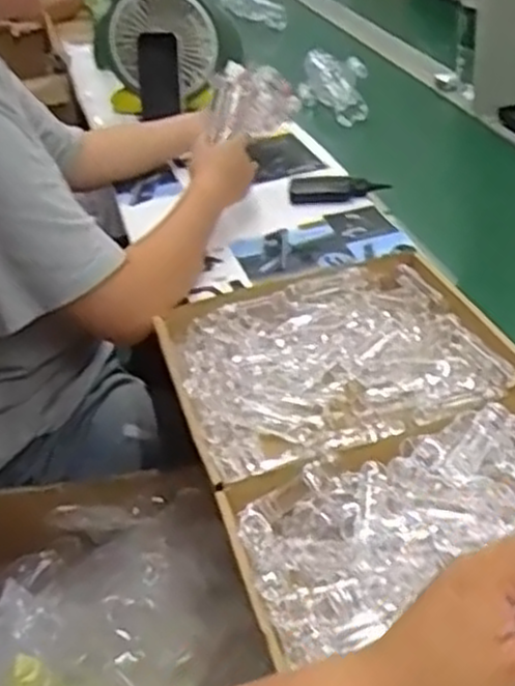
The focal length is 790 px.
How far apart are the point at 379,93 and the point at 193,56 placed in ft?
1.150

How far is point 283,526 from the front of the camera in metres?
0.621

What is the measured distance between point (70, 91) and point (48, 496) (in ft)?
3.614

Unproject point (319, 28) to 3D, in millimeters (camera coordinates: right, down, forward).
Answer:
(133, -658, 1670)

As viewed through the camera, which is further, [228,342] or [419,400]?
[228,342]

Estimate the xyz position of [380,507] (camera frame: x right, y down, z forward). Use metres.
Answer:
(0.093, 0.123, 0.584)

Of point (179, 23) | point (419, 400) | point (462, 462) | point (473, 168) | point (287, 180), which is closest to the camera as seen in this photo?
point (462, 462)

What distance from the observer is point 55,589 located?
34.15 inches

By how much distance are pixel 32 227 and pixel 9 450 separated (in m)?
0.299

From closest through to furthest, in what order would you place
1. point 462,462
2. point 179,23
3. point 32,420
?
point 462,462 → point 32,420 → point 179,23

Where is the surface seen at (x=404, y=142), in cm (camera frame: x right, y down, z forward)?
(28.0, -37.9, 148.7)

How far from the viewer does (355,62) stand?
1.497m

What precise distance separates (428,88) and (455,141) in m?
0.119

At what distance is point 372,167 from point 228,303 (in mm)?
767

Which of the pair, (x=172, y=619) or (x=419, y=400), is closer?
(x=419, y=400)

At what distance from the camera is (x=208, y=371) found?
0.757 m

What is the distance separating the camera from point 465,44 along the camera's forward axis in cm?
141.0

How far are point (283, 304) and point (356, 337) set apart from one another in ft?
0.329

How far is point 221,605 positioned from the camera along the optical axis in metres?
0.814

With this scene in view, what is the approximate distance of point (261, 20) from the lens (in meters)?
2.228

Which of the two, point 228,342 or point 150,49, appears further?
point 150,49

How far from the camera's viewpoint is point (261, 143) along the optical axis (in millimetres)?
1274

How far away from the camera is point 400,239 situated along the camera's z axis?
1020 millimetres
